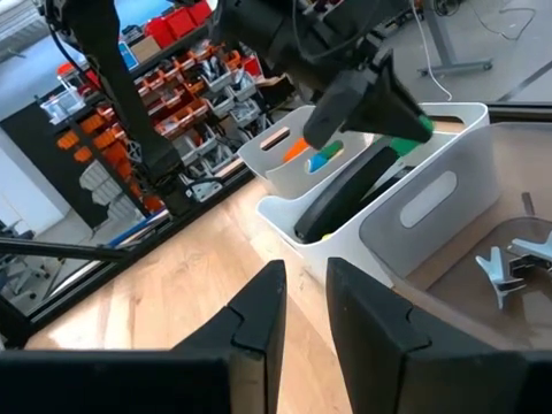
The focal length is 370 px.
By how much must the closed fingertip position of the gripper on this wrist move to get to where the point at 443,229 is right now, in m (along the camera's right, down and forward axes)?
(0.129, -0.001, 0.197)

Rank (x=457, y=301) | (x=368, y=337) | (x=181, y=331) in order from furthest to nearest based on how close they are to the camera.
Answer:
(x=181, y=331) > (x=457, y=301) > (x=368, y=337)

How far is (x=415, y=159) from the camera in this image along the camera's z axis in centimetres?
41.0

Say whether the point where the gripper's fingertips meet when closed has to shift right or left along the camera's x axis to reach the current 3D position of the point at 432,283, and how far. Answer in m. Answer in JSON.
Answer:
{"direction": "right", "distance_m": 0.115}

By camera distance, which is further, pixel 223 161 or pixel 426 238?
pixel 223 161

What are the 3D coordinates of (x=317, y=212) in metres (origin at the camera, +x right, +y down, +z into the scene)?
(0.042, 0.005, 0.379)

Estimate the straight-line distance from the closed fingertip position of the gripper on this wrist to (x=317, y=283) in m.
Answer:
0.265

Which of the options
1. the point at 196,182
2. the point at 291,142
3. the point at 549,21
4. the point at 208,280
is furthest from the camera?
the point at 549,21

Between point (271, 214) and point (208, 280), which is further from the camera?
point (208, 280)

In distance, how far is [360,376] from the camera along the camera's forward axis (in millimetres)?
77

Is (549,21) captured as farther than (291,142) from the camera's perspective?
Yes

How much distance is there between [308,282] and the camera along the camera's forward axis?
375 mm

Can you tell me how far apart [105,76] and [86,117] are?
2247 mm

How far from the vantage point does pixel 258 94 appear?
2.344m

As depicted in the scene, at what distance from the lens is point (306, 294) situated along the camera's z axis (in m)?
0.363

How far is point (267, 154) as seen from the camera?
62.5cm

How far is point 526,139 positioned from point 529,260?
185 mm

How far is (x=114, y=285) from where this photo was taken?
2.095 feet

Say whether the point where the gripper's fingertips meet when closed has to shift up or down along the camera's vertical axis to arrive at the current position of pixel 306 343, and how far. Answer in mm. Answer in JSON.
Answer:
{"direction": "down", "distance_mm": 96}

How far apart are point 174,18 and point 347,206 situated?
2.137 m

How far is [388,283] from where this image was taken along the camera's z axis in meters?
0.302

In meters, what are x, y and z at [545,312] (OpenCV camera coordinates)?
(0.166, 0.065, 0.231)

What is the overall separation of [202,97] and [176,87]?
165 mm

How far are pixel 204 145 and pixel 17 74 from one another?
10.210ft

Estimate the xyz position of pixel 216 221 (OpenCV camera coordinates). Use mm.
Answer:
(-102, 25, 634)

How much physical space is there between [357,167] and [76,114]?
2553 millimetres

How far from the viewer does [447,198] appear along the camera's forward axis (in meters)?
0.297
